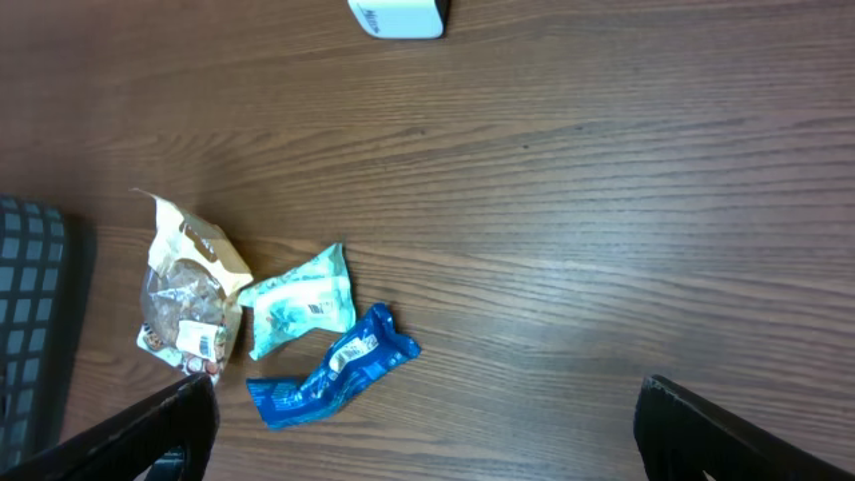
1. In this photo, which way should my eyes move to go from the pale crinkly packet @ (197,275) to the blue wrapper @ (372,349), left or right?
right
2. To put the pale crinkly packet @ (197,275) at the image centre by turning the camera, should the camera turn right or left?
left
